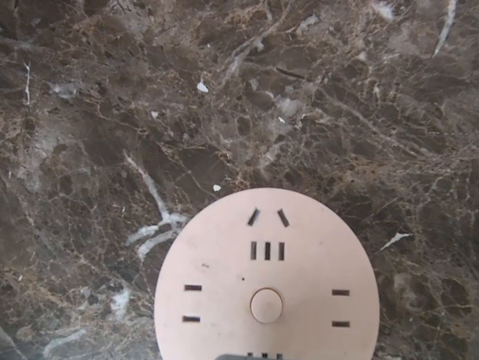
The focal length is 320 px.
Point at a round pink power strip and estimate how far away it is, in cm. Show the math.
Pixel: (266, 279)
Endpoints: (155, 291), (375, 282)
Size in pixels = √((375 - 155)² + (291 - 282)²) = 220 px
Real size ≈ 9.8 cm
Distance from the camera = focal length × real size / size in pixels = 320 × 9.8 / 220 = 14.3 cm
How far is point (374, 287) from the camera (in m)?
0.14
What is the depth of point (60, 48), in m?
0.19
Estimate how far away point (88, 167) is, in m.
0.18
